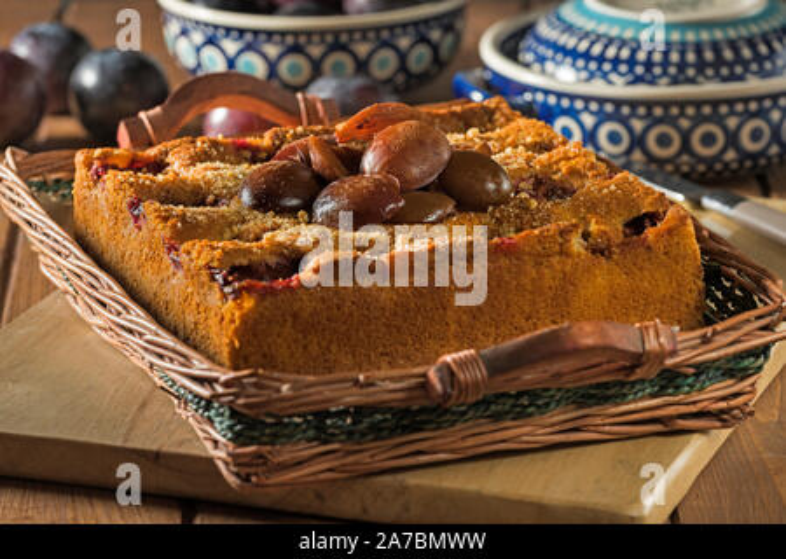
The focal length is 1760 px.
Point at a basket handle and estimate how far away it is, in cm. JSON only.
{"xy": [554, 358], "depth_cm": 67.2}
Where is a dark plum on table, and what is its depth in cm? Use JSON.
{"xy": [114, 89], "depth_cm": 113.0}
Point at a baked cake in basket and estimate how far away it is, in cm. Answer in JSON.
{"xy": [383, 173], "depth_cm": 76.2}
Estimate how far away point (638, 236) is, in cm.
76.0
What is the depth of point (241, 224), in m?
0.76
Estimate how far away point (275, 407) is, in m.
0.67
